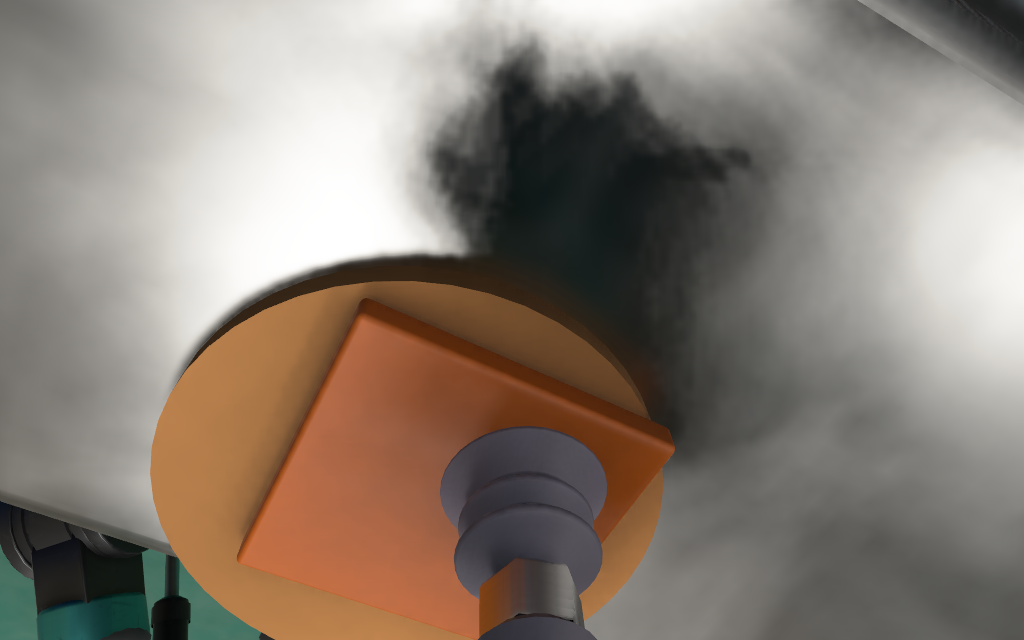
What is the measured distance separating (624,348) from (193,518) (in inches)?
2.87

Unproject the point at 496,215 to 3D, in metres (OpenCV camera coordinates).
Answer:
(-0.002, -0.014, 0.104)

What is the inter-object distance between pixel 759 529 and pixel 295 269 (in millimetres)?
89

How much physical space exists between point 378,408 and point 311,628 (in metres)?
0.054

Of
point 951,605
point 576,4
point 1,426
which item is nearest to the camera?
point 576,4

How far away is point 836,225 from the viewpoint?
0.348ft

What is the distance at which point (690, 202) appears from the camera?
104 mm

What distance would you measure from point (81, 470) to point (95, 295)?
0.033 m

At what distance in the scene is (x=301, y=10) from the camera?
91 millimetres

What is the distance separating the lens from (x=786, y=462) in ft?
0.416

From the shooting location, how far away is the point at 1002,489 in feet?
0.430

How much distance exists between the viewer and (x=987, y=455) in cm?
12.7

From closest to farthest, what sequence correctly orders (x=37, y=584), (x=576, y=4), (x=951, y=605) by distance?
1. (x=576, y=4)
2. (x=951, y=605)
3. (x=37, y=584)

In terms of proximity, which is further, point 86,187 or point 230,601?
point 230,601

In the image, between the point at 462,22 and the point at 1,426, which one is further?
the point at 1,426

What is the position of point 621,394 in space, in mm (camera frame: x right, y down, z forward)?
(16, 11, 113)

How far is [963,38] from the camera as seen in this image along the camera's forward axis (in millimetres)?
73

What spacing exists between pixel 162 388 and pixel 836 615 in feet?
0.413

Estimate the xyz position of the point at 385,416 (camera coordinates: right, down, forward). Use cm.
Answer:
(-1.8, 1.3, 10.7)

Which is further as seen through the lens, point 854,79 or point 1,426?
point 1,426

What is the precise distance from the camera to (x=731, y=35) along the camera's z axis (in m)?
0.093

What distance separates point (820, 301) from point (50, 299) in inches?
4.31

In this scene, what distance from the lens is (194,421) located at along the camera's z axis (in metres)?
0.113
